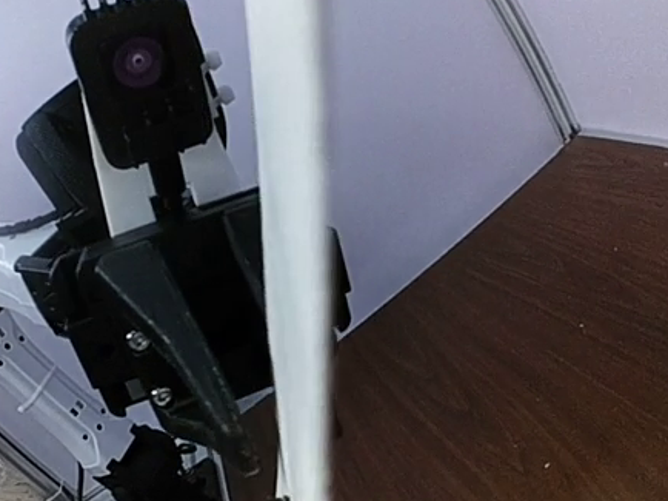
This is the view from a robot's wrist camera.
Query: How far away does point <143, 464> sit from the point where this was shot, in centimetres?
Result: 47.4 cm.
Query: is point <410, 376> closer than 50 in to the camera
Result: yes
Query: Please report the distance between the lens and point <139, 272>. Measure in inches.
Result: Somewhere near 5.7 in.
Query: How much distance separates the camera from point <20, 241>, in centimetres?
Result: Point <20, 241> sits about 30.0 cm away.
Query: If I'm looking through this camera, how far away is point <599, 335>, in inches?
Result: About 17.7 in.
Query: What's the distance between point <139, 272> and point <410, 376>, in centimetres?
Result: Best guess: 46.4 cm.
